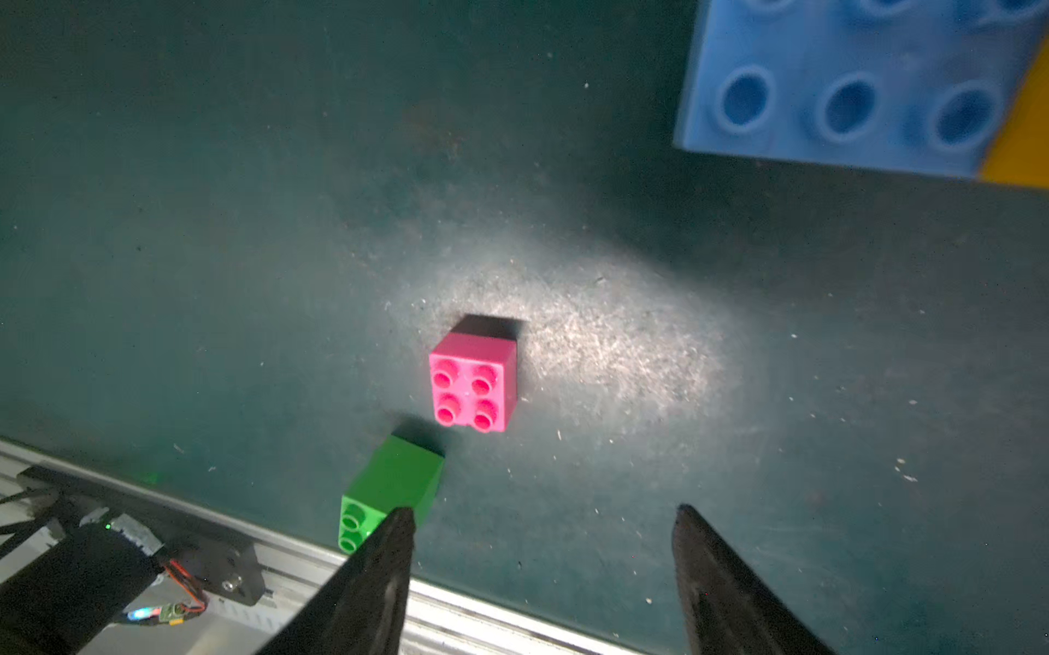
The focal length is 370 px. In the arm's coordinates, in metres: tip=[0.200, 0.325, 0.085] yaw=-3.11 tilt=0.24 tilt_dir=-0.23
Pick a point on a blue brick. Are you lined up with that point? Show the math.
Blue brick: at (847, 83)
Going straight down, the gripper lands at: (572, 377)
Gap right in the picture ≈ 0.048 m
Gap up in the picture ≈ 0.095 m
Picture right, in the arm's axes = (cos(yaw), sin(yaw)) = (cos(-3.11), sin(-3.11)) = (-1.000, -0.032)
Picture up, in the arm's axes = (-sin(yaw), cos(yaw)) = (0.032, -1.000)
Move = gap right × picture right + gap up × picture up = 0.048 × (-1.000, -0.032) + 0.095 × (0.032, -1.000) = (-0.045, -0.097) m
Target = tip + move = (0.200, 0.325) + (-0.045, -0.097) = (0.155, 0.228) m
Distance to move = √((-0.045)² + (-0.097)²) = 0.107 m
Lined up (within 0.02 m)? 0.107 ≥ 0.02, so no
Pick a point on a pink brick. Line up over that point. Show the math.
Pink brick: at (471, 362)
Going straight down, the gripper lands at: (572, 377)
Gap right in the picture ≈ -0.038 m
Gap up in the picture ≈ 0.013 m
Picture right, in the arm's axes = (cos(yaw), sin(yaw)) = (cos(-3.11), sin(-3.11)) = (-1.000, -0.032)
Picture up, in the arm's axes = (-sin(yaw), cos(yaw)) = (0.032, -1.000)
Move = gap right × picture right + gap up × picture up = -0.038 × (-1.000, -0.032) + 0.013 × (0.032, -1.000) = (0.038, -0.012) m
Target = tip + move = (0.200, 0.325) + (0.038, -0.012) = (0.238, 0.313) m
Distance to move = √(0.038² + (-0.012)²) = 0.040 m
Lined up before the move (within 0.02 m)? 0.040 ≥ 0.02, so no
